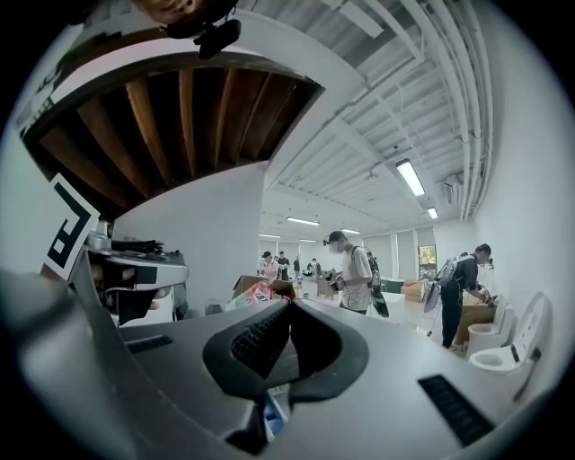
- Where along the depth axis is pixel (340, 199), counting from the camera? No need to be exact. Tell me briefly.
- Pixel (340, 199) lies at roughly 3.4 metres from the camera.
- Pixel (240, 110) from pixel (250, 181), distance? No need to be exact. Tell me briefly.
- Going straight from pixel (240, 110) to pixel (250, 181) covers 1.0 metres.
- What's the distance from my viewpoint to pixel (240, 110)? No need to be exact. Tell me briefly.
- The depth of pixel (240, 110) is 0.9 metres.
